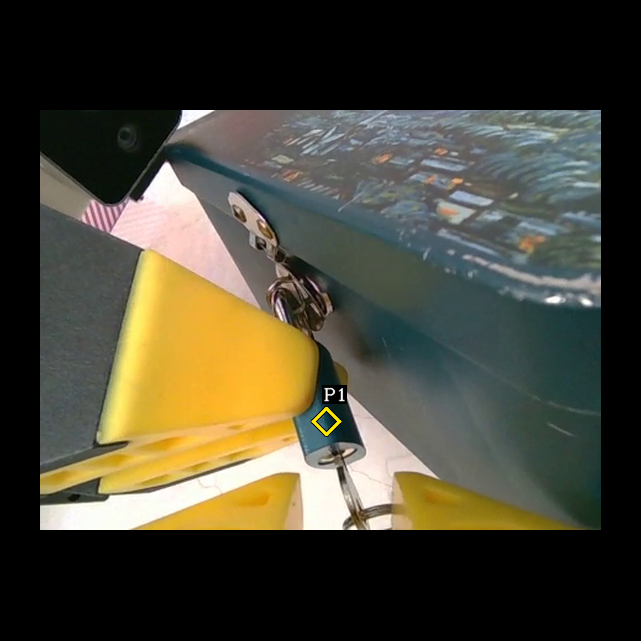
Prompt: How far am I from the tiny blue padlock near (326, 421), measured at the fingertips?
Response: 1.6 cm

